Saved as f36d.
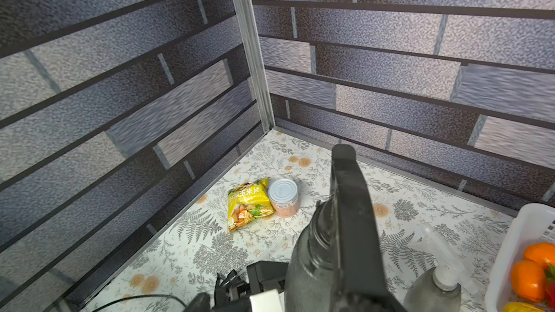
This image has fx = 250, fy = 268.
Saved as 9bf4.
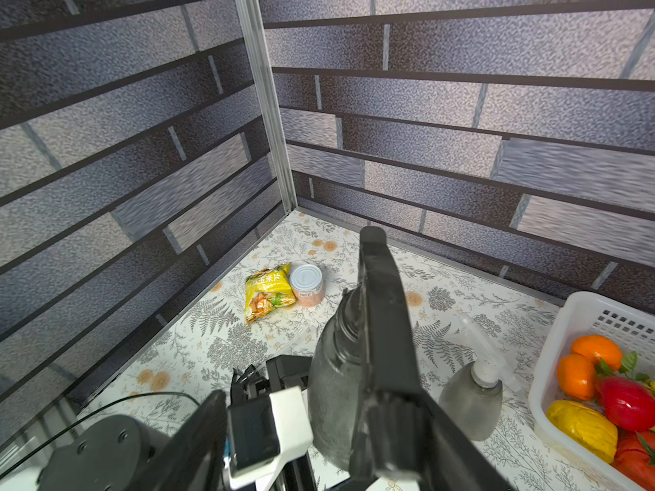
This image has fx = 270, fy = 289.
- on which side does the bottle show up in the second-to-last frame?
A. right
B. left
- A. right
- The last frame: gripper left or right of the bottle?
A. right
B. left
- B. left
